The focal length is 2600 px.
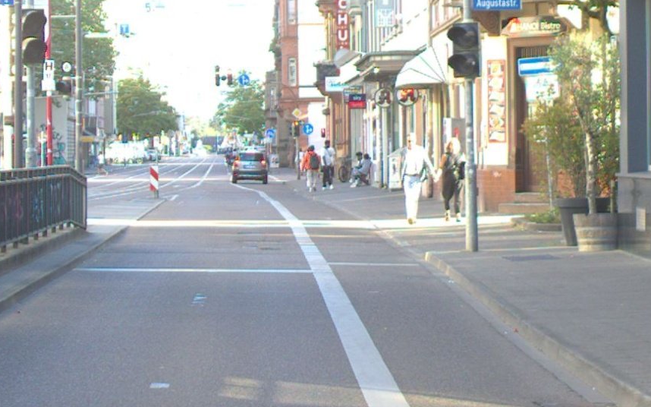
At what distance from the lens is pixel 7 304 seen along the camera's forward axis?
23134mm

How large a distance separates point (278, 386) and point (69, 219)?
18.5m

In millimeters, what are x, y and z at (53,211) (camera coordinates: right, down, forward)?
(-3389, 96, 32273)

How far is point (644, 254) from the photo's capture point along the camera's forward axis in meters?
30.4

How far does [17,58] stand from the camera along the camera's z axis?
29099mm

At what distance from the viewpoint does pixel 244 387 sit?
16.6 metres

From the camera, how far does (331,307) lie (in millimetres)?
23881

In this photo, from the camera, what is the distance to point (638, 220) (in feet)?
111

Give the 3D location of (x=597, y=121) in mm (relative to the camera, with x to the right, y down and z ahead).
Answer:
(3968, -1190, 38086)

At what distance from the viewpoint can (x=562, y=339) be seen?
2080 cm

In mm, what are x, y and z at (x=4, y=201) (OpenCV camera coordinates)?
(-3354, -15, 27070)

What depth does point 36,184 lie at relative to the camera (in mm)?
30493

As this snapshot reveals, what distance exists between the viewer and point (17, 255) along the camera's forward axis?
28.4 meters
